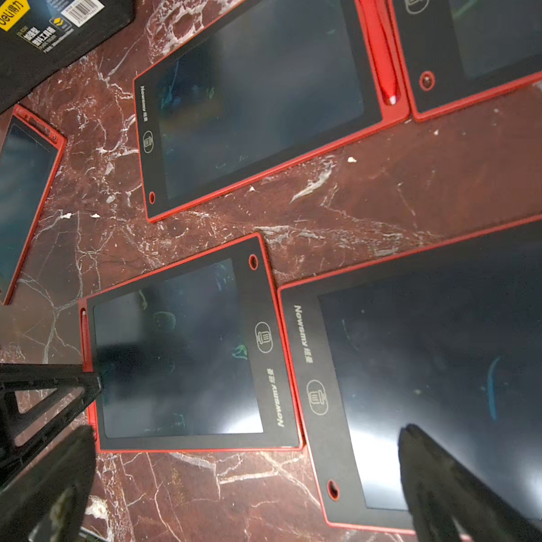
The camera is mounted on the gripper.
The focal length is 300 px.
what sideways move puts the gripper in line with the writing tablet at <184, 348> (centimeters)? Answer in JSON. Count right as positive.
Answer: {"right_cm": -5.2}
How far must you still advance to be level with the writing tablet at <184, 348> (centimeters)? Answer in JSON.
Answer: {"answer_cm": 13.7}
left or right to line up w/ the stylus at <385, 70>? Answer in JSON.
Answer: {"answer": "right"}
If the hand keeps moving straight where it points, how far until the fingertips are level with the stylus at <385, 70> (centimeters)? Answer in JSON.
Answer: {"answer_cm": 16.4}
